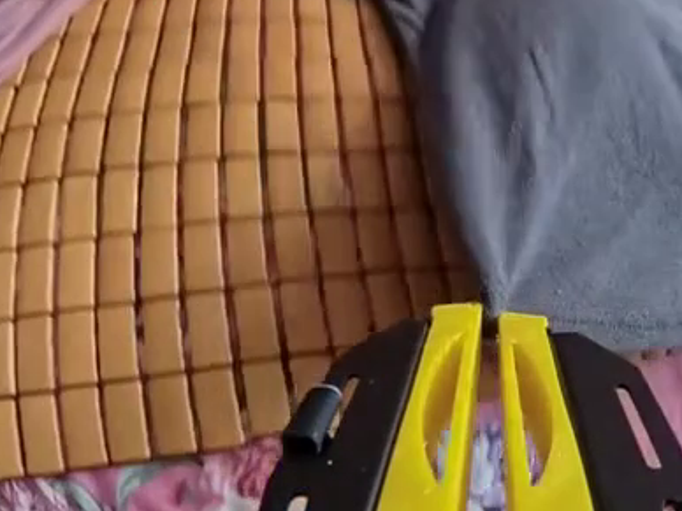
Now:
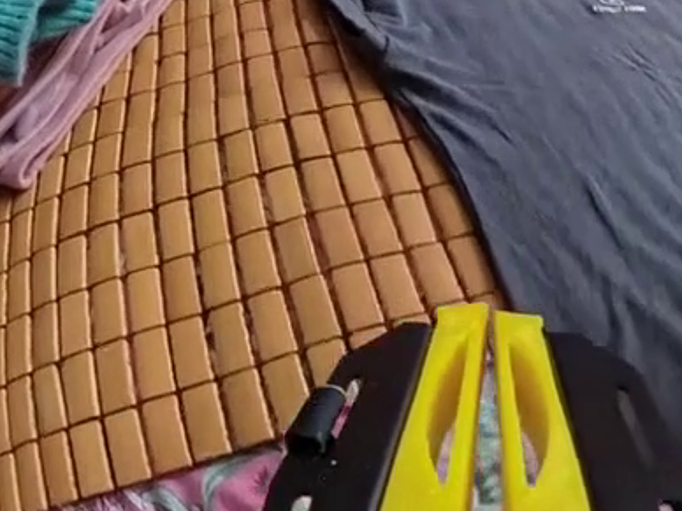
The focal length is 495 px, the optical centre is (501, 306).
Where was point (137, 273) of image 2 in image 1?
[72, 242]
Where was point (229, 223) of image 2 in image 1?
[178, 206]
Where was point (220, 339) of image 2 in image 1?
[151, 335]
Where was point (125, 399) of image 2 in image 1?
[44, 381]
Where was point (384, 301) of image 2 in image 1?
[331, 326]
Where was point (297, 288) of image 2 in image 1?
[242, 295]
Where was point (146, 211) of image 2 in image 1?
[91, 173]
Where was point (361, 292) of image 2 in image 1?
[309, 313]
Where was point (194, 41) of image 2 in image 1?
out of view
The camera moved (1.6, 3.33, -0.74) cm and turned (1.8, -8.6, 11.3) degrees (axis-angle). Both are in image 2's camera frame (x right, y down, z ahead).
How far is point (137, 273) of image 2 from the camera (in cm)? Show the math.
Same point in image 1: (72, 242)
Lens distortion: too large to triangulate
Depth ≈ 23.4 cm
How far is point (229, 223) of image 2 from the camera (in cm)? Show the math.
Same point in image 1: (178, 206)
Lens distortion: too large to triangulate
Depth ≈ 25.7 cm
